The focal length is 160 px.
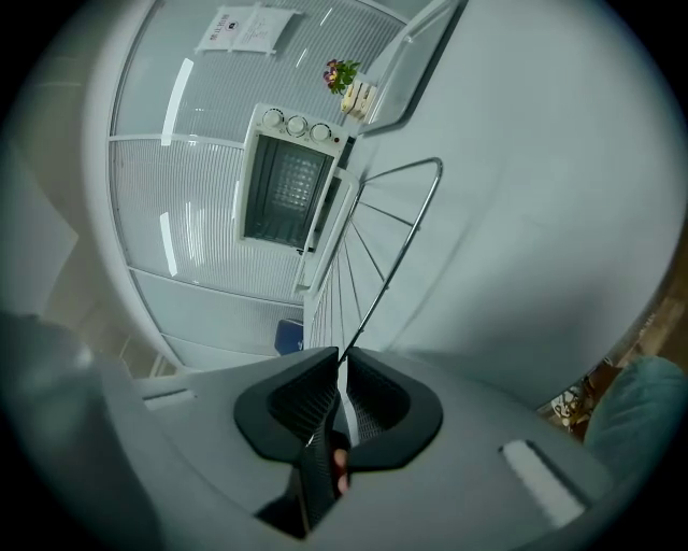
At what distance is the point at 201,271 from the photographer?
100.0cm

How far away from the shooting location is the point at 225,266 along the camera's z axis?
1.023 m

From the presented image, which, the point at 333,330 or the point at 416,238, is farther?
the point at 333,330

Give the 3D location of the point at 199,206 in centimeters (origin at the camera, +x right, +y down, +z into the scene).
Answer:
(-89.1, -39.4, 74.8)

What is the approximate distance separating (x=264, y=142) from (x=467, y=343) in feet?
1.854

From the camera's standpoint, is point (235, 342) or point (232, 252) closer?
point (232, 252)

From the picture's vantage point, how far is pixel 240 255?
39.49 inches

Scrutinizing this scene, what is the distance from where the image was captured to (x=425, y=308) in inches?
3.86

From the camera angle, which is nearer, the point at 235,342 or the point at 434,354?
the point at 434,354

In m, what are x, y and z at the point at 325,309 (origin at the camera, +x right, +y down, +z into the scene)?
(-0.039, 0.072, 0.298)

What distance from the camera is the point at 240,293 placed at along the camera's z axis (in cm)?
118.6

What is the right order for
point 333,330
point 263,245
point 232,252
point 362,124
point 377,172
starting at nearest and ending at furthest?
point 377,172
point 333,330
point 362,124
point 263,245
point 232,252

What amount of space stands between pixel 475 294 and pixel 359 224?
0.605 ft

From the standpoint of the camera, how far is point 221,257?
0.978 m

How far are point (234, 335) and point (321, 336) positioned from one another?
178.2 cm

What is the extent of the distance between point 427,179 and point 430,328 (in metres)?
0.115

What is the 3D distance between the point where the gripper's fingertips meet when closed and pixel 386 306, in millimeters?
56

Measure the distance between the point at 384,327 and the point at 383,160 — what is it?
0.693 ft

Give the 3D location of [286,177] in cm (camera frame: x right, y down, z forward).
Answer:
(-24.1, -38.1, 58.4)

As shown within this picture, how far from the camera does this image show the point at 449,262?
3.45 inches

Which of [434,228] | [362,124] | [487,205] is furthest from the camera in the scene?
[362,124]

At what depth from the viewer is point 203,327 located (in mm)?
1359

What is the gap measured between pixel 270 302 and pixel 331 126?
1.302m

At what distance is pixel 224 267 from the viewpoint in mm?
1026

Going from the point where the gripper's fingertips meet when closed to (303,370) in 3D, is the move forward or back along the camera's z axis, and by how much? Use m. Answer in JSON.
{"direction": "back", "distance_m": 0.036}

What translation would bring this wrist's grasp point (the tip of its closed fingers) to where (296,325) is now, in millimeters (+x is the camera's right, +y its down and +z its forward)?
(-270, 252, 751)

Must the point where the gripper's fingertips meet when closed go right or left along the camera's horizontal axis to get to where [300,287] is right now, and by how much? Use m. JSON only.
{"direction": "left", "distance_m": 0.099}
